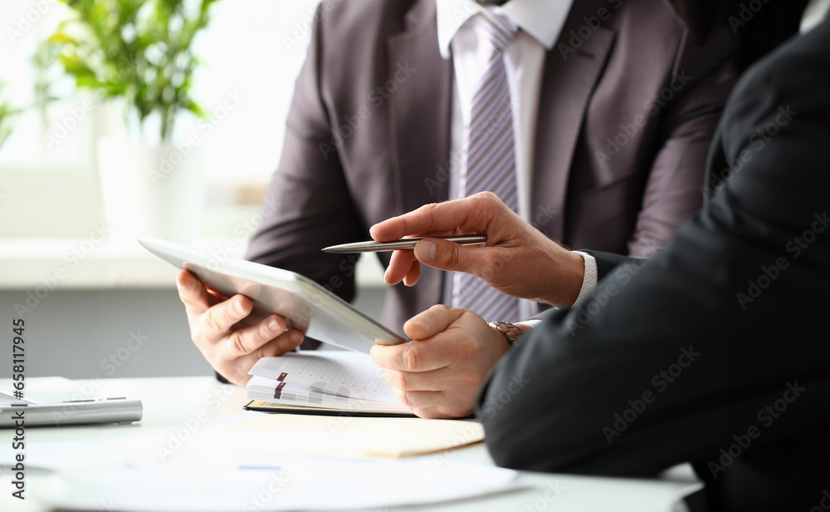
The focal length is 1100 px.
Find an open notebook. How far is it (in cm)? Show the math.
Location: (323, 385)
Edges: (250, 380), (407, 408)
Size in the image = √((407 - 250)² + (408 - 380)²) = 159 px
True size ≈ 12.9 cm
Depth = focal length × true size / size in the image = 1100 × 12.9 / 159 = 89.2 cm
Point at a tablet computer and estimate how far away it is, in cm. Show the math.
Location: (278, 296)
Edges: (139, 238), (405, 341)
Size in the image = √((405 - 139)² + (341 - 238)²) = 285 px
True size ≈ 21.8 cm
Depth = focal length × true size / size in the image = 1100 × 21.8 / 285 = 84.1 cm
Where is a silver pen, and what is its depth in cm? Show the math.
Location: (405, 243)
Edges: (322, 249), (486, 236)
Size in the image = √((486 - 322)² + (249 - 236)²) = 165 px
True size ≈ 13.2 cm
Depth = focal length × true size / size in the image = 1100 × 13.2 / 165 = 88.0 cm
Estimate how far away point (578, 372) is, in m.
0.692
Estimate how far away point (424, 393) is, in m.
0.835
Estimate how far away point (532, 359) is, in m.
0.709
